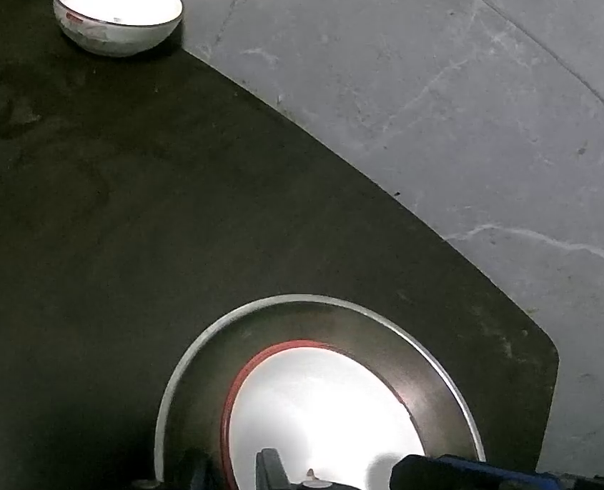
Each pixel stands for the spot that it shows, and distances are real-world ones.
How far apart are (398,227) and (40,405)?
0.789 feet

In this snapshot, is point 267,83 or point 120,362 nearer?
point 120,362

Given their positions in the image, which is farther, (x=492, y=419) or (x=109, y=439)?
(x=492, y=419)

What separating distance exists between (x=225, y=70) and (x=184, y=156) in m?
0.107

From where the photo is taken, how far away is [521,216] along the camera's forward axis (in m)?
0.328

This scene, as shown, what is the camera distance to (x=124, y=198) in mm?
261

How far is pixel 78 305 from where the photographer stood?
213 millimetres

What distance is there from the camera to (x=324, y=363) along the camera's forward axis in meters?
0.194

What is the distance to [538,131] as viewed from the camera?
295mm

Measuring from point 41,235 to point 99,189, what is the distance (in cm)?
4.3

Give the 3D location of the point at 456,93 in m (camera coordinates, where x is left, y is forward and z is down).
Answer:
(-0.095, 0.308, -0.094)

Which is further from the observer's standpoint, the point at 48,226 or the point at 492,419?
the point at 492,419

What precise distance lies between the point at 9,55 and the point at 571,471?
0.551 metres

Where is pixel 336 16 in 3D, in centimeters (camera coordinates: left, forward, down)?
(-2.5, 31.6, -14.5)

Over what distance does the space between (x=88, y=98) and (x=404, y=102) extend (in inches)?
7.60

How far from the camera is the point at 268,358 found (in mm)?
182

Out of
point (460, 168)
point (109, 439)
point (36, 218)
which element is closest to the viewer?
point (109, 439)

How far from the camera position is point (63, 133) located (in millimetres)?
271

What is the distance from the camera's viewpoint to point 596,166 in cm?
28.5

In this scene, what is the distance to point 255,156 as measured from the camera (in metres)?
0.325

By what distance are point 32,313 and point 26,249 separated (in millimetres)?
34

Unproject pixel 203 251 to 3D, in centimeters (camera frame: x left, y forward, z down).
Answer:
(4.8, 26.1, 0.3)

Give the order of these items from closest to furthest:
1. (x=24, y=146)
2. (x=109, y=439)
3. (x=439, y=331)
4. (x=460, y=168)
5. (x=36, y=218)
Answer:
(x=109, y=439) < (x=36, y=218) < (x=24, y=146) < (x=439, y=331) < (x=460, y=168)
